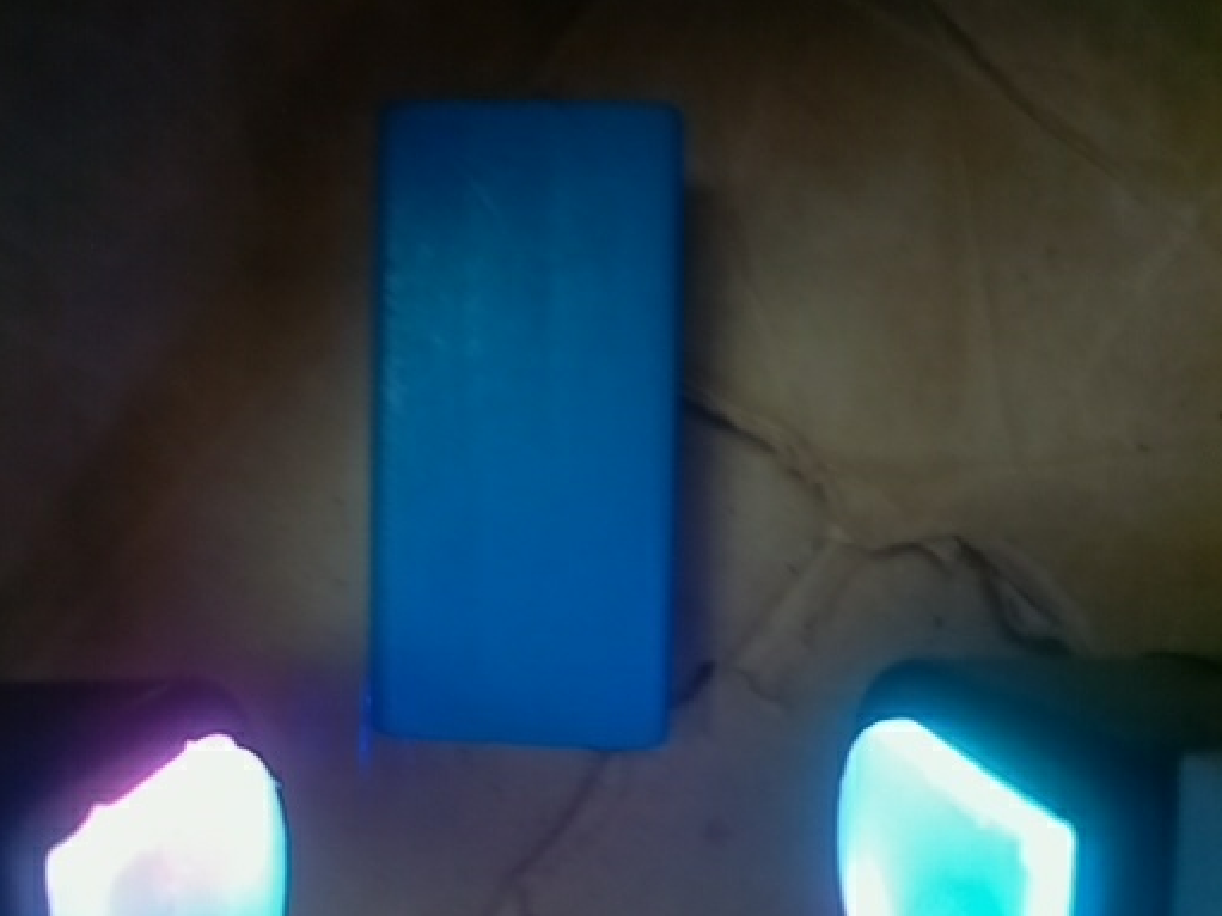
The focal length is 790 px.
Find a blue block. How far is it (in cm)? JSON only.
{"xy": [529, 216], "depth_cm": 8.2}
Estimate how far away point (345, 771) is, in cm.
9.7
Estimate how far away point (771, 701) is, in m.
0.095
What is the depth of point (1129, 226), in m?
0.098
